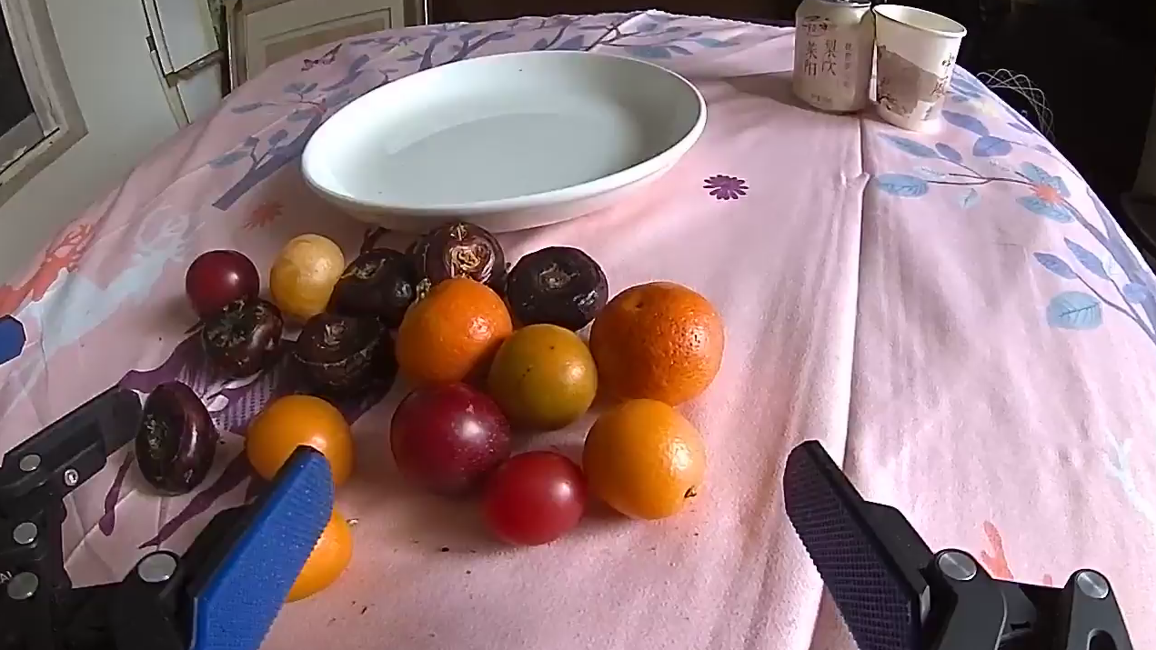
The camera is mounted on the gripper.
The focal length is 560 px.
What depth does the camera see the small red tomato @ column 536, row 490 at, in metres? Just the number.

0.152

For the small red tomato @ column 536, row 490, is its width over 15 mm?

yes

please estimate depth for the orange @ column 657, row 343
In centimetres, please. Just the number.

17.7

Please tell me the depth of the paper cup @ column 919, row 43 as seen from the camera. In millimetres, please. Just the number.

300

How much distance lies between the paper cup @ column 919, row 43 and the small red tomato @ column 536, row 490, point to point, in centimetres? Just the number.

37.1

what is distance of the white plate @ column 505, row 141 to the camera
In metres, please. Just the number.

0.369

